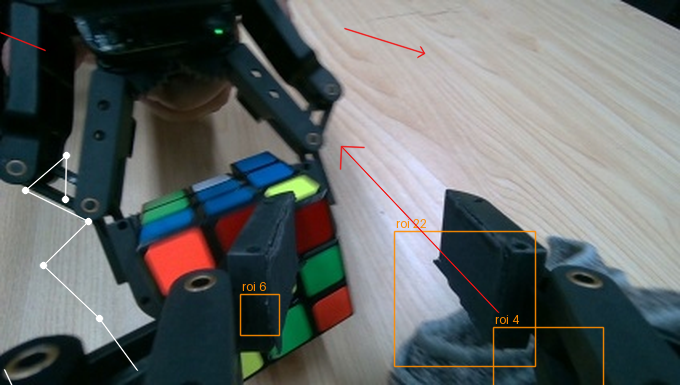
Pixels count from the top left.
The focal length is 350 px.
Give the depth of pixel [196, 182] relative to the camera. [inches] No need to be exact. 8 inches
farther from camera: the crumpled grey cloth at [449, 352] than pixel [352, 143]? No
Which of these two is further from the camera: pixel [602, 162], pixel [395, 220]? Pixel [602, 162]
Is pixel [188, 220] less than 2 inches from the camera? No
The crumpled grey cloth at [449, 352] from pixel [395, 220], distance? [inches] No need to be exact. 4 inches
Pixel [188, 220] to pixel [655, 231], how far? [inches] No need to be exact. 10 inches
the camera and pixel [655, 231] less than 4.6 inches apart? No
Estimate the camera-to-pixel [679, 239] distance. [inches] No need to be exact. 8 inches
